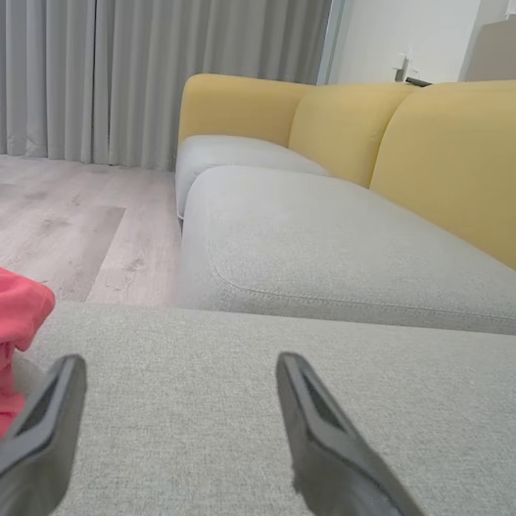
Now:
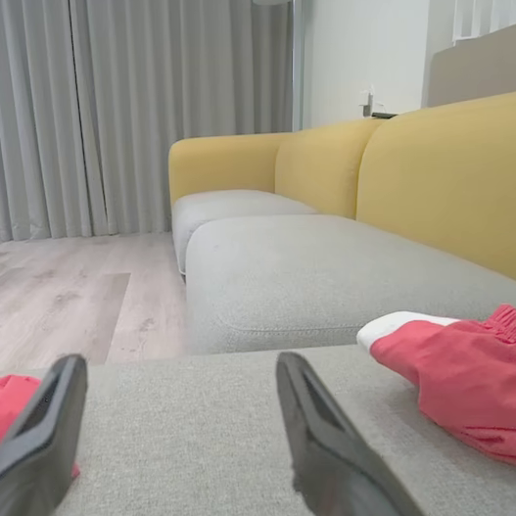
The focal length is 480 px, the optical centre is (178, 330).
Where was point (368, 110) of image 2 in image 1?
[401, 74]
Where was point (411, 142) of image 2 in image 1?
[445, 115]
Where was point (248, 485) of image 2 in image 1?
[237, 476]
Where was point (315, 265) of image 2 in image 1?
[326, 230]
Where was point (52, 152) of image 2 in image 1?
[60, 64]
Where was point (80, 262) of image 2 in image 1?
[75, 189]
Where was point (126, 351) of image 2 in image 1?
[110, 289]
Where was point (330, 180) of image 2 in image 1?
[349, 143]
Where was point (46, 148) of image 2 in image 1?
[54, 59]
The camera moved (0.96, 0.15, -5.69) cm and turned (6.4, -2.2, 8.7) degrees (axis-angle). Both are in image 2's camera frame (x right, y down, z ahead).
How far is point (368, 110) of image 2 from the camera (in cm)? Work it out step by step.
Same point in image 1: (401, 74)
Lens distortion: too large to triangulate
Depth: about 221.3 cm
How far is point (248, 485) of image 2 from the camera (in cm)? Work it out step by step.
Same point in image 1: (237, 476)
Lens distortion: small
Corrected for the turn = (237, 476) rotated by (-6.4, 2.2, -8.7) degrees = (285, 525)
Parallax in y = 525 - 485 = 40 px
Pixels from centre = 525 - 330 = 195 px
Depth = (focal length * move down - pixels from centre * move ahead) / parallax = (480 * 0.15 - 195 * (-5.69)) / 40 = (72 - (-1109.55)) / 40 = 1181.55 / 40 = 29.5 cm
